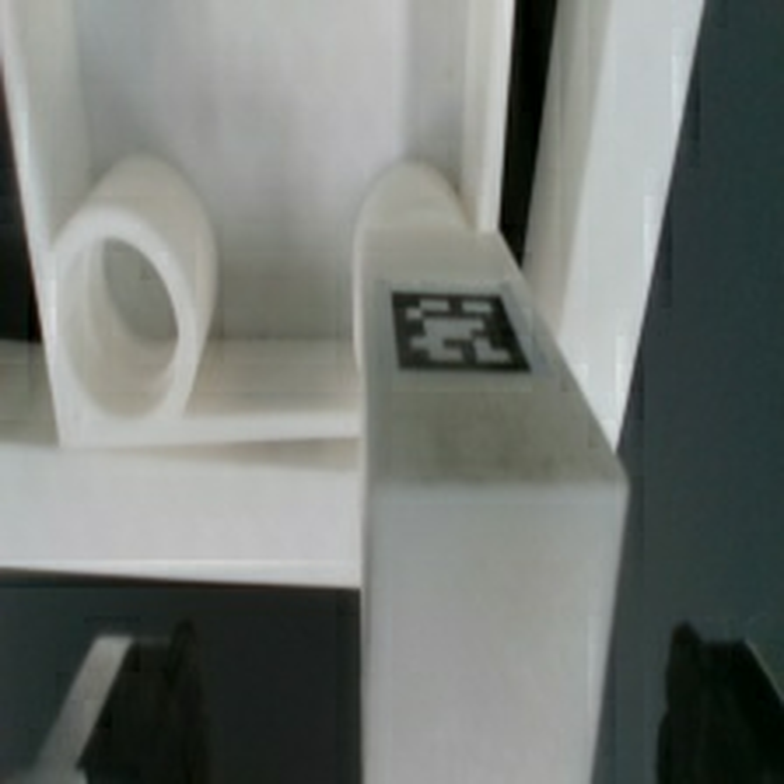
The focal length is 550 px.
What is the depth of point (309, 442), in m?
0.14
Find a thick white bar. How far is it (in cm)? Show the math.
Position in the image: (491, 491)
Edge pixels: (364, 476), (619, 472)
Size in pixels = √((619 − 364)² + (476 − 472)²) = 255 px
Physical size ≈ 3.0 cm
Depth = focal length × physical size ÷ size in pixels = 550 × 3.0 ÷ 255 = 6.5 cm
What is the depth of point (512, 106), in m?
0.15
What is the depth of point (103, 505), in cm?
13.4
